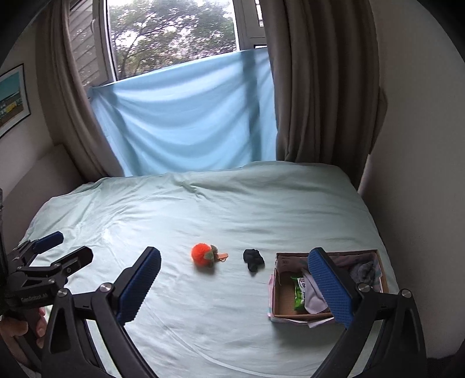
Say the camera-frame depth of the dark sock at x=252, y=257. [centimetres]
52 cm.
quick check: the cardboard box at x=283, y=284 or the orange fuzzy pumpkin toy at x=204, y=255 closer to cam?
The cardboard box.
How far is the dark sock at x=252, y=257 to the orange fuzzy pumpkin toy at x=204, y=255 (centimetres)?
15 cm.
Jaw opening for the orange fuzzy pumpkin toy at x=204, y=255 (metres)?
0.07 m.
